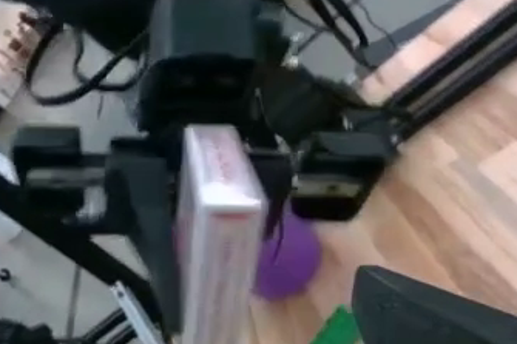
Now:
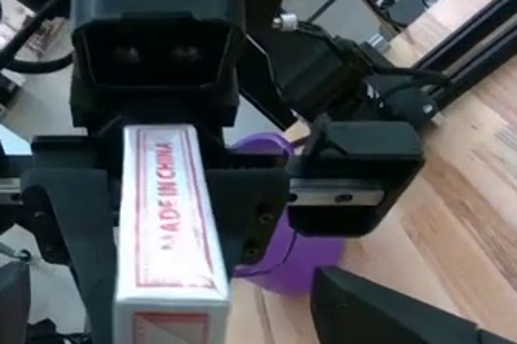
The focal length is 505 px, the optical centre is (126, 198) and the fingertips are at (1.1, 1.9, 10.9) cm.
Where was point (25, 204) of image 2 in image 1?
[105, 184]
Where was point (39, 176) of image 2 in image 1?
[118, 163]
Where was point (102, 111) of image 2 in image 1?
[161, 119]
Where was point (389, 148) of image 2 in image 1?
[366, 150]
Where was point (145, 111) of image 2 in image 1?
[193, 119]
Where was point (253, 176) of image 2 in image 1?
[270, 165]
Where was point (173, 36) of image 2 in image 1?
[217, 68]
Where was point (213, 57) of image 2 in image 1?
[242, 83]
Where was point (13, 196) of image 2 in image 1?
[91, 180]
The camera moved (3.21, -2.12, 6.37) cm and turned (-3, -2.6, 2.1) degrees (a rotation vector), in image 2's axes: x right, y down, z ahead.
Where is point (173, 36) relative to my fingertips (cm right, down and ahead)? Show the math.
Same point in image 1: (217, 68)
Lens distortion: small
Without the rotation = (217, 68) rotated by (3, 2.6, -2.1) degrees = (237, 34)
Parallax in x = 237 − 173 = 64 px
Pixels from centre = 237 − 126 = 111 px
Depth = (focal length × move right − pixels from centre × move ahead) / parallax = (505 × 3.21 − 111 × 6.37) / 64 = (1621.05 − 707.07) / 64 = 913.98 / 64 = 14.3 cm
Right of the camera = (x − centre x) × depth / focal length = (173 − 126) × 14.3 / 505 = 1.3 cm
Down from the camera = (y − centre y) × depth / focal length = (36 − 198) × 14.3 / 505 = -4.6 cm
Offset = (right, down, depth) − fingertips = (1.3, -4.6, 14.3) − (1.1, 1.9, 10.9) = (0.2, -6.5, 3.4) cm
Between the fingers? no
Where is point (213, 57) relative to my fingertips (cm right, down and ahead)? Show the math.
Same point in image 1: (242, 83)
Lens distortion: small
Without the rotation = (242, 83) rotated by (3, 2.6, -2.1) degrees = (263, 49)
Parallax in x = 263 − 213 = 50 px
Pixels from centre = 263 − 126 = 137 px
Depth = (focal length × move right − pixels from centre × move ahead) / parallax = (505 × 3.21 − 137 × 6.37) / 50 = (1621.05 − 872.69) / 50 = 748.36 / 50 = 15.0 cm
Right of the camera = (x − centre x) × depth / focal length = (213 − 126) × 15.0 / 505 = 2.6 cm
Down from the camera = (y − centre y) × depth / focal length = (57 − 198) × 15.0 / 505 = -4.2 cm
Offset = (right, down, depth) − fingertips = (2.6, -4.2, 15.0) − (1.1, 1.9, 10.9) = (1.5, -6.1, 4.1) cm
Between the fingers? no
